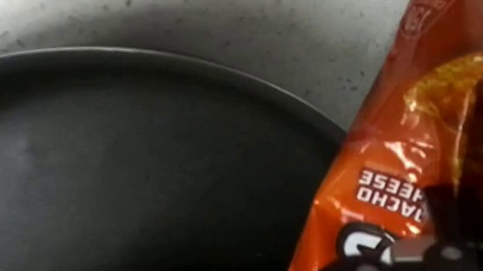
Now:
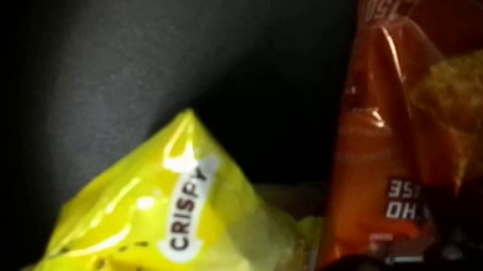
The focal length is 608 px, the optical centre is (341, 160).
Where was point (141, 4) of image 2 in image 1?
out of view
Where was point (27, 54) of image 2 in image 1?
out of view
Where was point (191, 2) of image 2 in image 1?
out of view
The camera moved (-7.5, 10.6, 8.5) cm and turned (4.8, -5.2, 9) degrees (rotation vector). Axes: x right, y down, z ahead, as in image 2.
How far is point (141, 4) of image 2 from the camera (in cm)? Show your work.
Same point in image 1: out of view, so can't triangulate
Estimated depth ≈ 19.0 cm
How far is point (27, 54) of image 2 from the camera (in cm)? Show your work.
Same point in image 1: out of view, so can't triangulate
Estimated depth ≈ 18.0 cm
